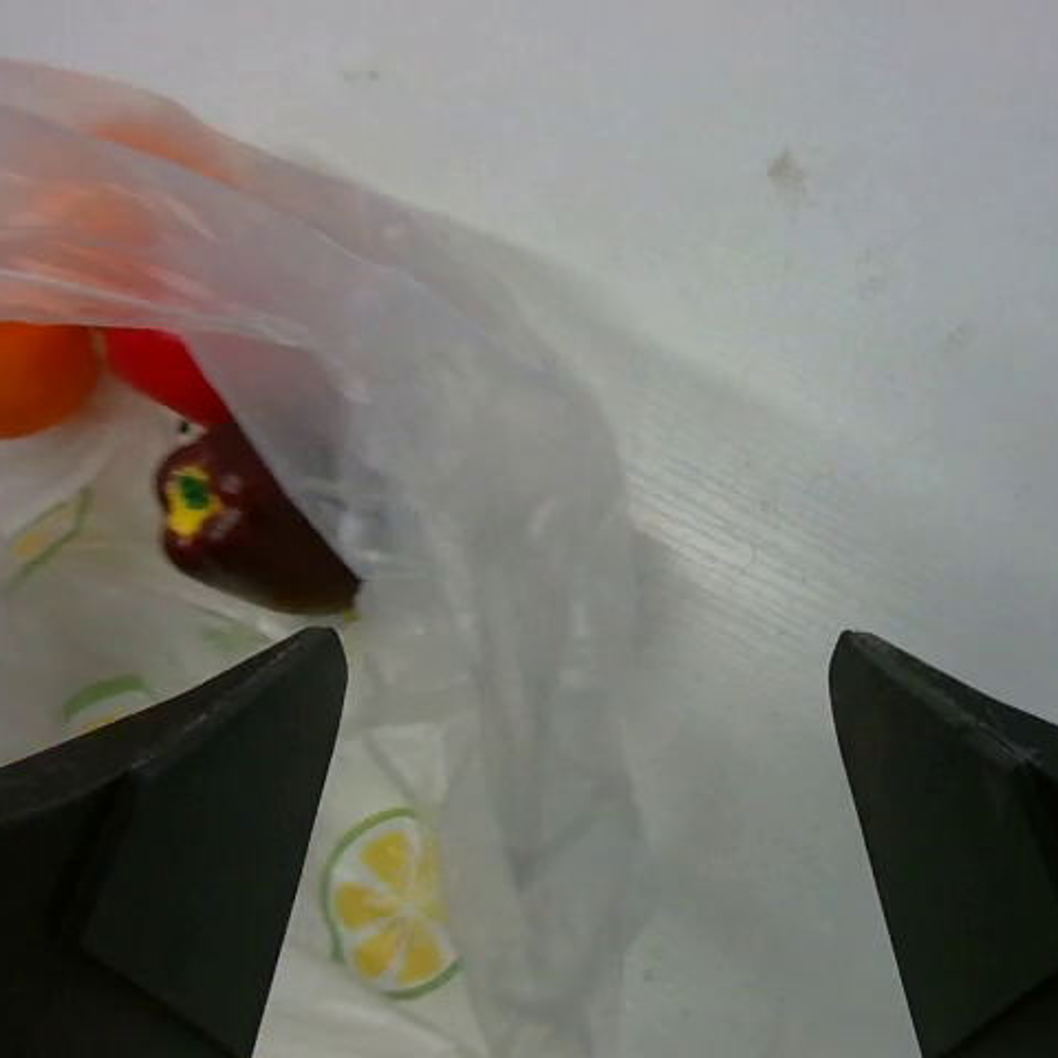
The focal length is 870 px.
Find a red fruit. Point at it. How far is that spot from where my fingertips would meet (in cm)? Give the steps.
Where the fingertips would meet: pixel (583, 647), depth ≈ 14.9 cm
Red fruit: pixel (153, 362), depth ≈ 29.7 cm
Ahead = object depth - fingertip depth = 29.7 - 14.9 = 14.8 cm
Right of the fingertips ≈ -14.8 cm
Down from the fingertips ≈ -7.7 cm
Straight-line distance = √(ahead² + right² + down²) = √(14.8² + (-14.8)² + (-7.7)²) = 22.3 cm
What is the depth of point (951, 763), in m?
0.099
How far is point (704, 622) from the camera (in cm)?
30.4
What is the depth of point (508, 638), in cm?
31.7
